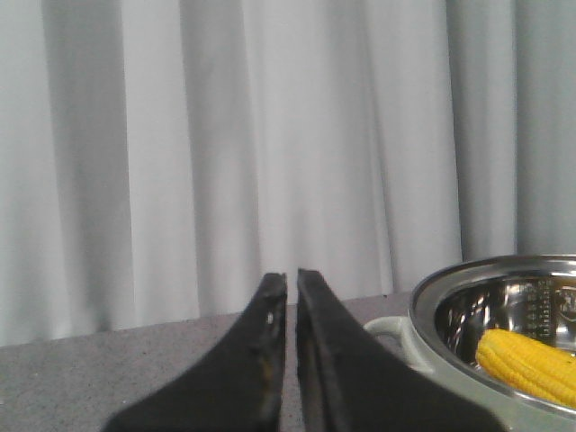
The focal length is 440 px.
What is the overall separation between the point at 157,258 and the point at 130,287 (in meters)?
0.06

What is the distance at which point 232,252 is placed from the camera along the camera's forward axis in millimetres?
657

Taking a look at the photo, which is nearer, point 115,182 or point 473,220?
point 115,182

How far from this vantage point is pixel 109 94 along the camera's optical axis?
0.60 metres

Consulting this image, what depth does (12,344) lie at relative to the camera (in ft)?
2.04

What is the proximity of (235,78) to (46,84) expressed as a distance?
24.0 centimetres

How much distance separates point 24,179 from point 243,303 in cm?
34.3

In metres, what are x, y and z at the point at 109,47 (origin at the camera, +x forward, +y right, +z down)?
(0.587, -0.235, -0.198)

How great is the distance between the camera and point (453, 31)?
656 mm

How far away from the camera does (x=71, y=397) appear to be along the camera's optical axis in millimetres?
489

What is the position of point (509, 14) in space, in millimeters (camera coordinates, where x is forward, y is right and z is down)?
(631, 312, -258)

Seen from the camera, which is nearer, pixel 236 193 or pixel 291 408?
pixel 291 408

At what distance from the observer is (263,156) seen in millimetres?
640

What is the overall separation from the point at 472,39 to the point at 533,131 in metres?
0.18

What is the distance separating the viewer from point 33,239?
60.4 centimetres

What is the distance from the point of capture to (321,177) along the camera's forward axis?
2.088 ft

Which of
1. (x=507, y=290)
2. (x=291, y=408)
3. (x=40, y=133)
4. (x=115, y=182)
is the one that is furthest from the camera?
(x=115, y=182)

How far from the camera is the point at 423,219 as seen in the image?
0.68m

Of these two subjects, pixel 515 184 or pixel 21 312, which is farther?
pixel 515 184

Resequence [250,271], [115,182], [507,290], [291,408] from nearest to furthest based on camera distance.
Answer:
1. [507,290]
2. [291,408]
3. [115,182]
4. [250,271]

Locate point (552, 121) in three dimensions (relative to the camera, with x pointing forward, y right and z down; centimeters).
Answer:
(69.6, 41.0, -11.8)

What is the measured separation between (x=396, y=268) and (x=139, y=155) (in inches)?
16.32

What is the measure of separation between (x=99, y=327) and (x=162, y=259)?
0.449 ft
